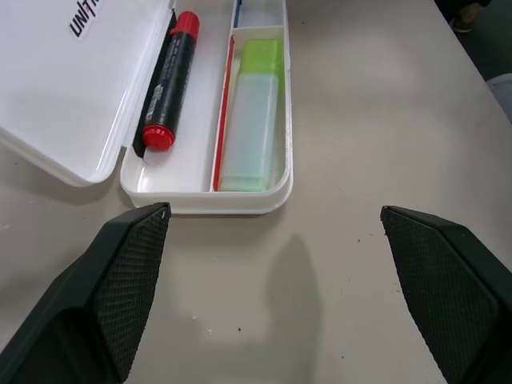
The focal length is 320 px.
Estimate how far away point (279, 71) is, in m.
0.197
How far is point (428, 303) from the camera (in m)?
0.077
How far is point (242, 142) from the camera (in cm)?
17.2
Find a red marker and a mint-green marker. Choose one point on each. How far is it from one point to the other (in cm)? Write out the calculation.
Red marker: pixel (163, 80), depth ≈ 19.4 cm
Mint-green marker: pixel (254, 117), depth ≈ 18.0 cm
Offset across the image ≈ 6.2 cm
Depth offset = 19.4 - 18.0 = 1.4 cm
Straight-line distance = √(offset across the image² + depth offset²) = √(6.2² + 1.4²) = 6.4 cm
